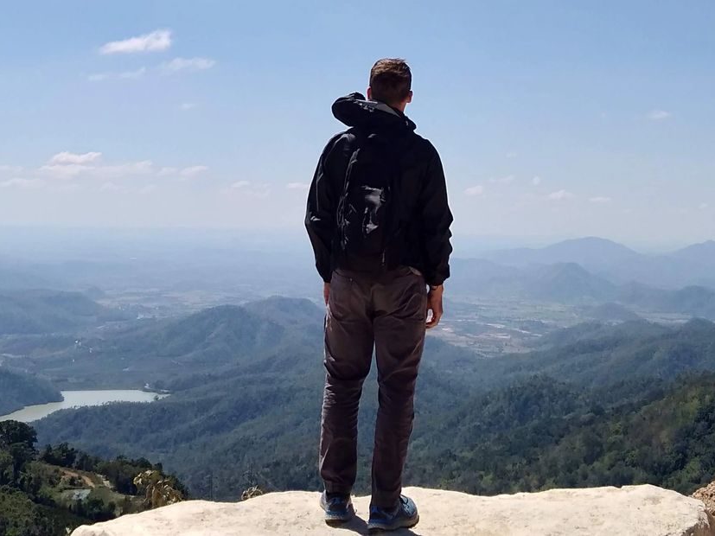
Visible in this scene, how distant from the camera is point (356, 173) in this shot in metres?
4.50

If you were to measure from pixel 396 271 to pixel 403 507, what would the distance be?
1.64 meters

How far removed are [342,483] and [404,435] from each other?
581 millimetres

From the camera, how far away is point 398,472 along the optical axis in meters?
4.82

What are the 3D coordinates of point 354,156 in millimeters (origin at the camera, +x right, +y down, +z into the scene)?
(-21, -686, 4508)

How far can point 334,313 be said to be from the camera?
15.6ft

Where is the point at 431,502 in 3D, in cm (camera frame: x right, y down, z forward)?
(56, 178, 560)

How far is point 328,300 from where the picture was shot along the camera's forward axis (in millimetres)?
4887

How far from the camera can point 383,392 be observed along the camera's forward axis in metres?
4.75

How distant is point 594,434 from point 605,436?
119 centimetres

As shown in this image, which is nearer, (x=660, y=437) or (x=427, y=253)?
(x=427, y=253)

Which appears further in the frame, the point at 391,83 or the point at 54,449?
the point at 54,449

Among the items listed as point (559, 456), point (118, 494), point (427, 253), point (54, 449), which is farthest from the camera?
point (559, 456)

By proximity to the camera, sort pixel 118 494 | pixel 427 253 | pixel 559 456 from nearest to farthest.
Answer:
1. pixel 427 253
2. pixel 118 494
3. pixel 559 456

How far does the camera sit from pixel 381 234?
4.37 meters

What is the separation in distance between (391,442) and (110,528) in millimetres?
1945

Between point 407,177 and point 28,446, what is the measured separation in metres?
61.4

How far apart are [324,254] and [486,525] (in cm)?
215

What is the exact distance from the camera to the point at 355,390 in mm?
4845

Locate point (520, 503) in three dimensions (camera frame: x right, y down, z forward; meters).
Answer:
(1.20, 1.74, 5.47)

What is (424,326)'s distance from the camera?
475 centimetres

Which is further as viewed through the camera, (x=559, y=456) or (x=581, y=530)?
(x=559, y=456)

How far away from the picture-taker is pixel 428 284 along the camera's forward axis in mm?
4773
